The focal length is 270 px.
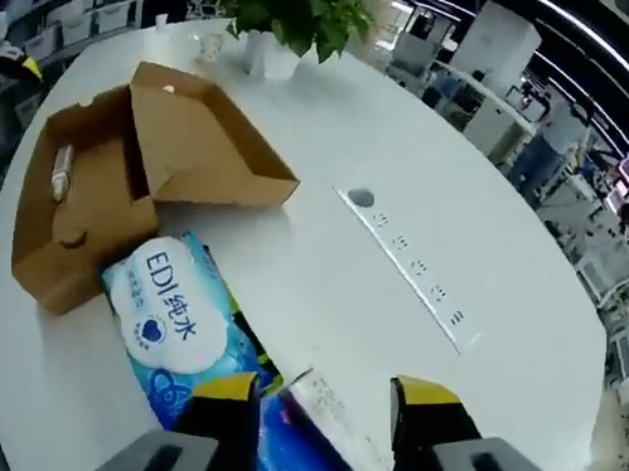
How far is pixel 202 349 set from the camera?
0.147 meters

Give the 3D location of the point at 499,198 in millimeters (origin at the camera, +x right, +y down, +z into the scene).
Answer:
(463, -102, 548)

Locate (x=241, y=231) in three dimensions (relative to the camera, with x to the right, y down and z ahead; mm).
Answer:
(-82, -5, 292)

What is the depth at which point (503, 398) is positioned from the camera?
0.232 meters

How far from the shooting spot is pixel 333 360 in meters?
0.230

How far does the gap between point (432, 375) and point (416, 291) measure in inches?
4.17

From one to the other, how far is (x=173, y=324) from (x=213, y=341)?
0.030m

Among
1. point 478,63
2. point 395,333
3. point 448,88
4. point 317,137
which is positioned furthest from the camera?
point 478,63

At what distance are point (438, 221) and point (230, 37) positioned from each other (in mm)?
1048

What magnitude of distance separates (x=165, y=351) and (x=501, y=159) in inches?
138.12

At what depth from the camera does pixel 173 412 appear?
12.6 centimetres

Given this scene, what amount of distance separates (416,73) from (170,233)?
3.764m

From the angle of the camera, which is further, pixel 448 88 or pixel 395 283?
pixel 448 88

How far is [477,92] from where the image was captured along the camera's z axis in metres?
2.953

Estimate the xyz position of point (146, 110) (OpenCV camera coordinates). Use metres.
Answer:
(-0.217, -0.166, 0.267)

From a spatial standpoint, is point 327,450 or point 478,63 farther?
point 478,63

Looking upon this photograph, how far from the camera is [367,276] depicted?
0.981ft

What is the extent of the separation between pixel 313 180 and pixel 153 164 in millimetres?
225

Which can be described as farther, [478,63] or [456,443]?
[478,63]

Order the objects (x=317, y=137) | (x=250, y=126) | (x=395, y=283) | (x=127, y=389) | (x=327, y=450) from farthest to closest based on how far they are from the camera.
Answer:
(x=317, y=137) → (x=250, y=126) → (x=395, y=283) → (x=127, y=389) → (x=327, y=450)

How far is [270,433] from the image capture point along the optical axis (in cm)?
13.4

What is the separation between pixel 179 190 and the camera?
0.191m

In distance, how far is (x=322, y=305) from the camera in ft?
0.862
